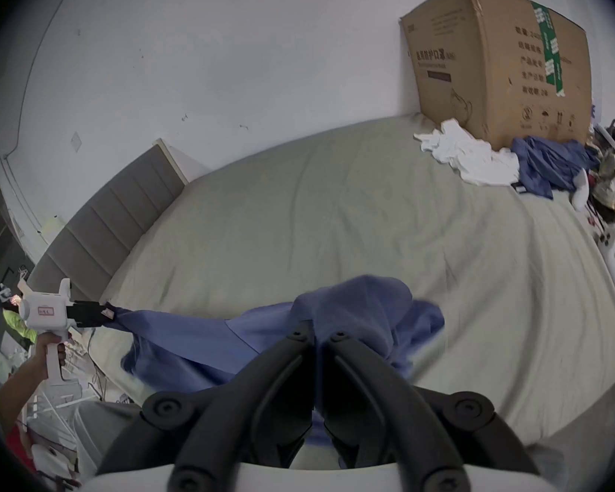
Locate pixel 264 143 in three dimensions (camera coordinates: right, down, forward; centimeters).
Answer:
(-24.6, -57.2, 108.5)

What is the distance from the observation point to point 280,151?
0.945 metres

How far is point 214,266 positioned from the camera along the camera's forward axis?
0.476 meters

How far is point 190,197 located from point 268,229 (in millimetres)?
742

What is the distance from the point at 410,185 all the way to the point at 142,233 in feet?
4.085

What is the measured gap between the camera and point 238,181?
0.847 meters

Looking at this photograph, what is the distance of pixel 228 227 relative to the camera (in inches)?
22.80

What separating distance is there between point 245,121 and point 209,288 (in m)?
0.964

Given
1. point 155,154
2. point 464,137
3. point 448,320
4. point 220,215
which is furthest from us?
point 155,154

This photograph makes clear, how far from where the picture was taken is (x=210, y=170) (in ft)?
4.087

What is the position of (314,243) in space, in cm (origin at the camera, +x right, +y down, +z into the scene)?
(1.4, -0.4, 41.1)

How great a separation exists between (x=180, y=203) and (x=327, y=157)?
0.800 meters

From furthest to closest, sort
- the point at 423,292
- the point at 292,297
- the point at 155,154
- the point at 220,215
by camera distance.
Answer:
the point at 155,154 > the point at 220,215 > the point at 292,297 > the point at 423,292

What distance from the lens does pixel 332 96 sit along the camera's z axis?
2.824 feet

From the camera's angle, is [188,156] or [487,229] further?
[188,156]

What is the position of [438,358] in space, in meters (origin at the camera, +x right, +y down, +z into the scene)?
(0.153, 0.136, 0.199)

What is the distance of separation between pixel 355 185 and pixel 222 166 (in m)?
1.039

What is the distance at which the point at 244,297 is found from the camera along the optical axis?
376mm

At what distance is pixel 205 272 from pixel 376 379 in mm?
494

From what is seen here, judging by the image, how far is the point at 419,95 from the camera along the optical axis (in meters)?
0.758

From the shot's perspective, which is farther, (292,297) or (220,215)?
(220,215)

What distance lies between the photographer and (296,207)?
526mm

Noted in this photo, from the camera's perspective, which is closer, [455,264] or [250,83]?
[455,264]
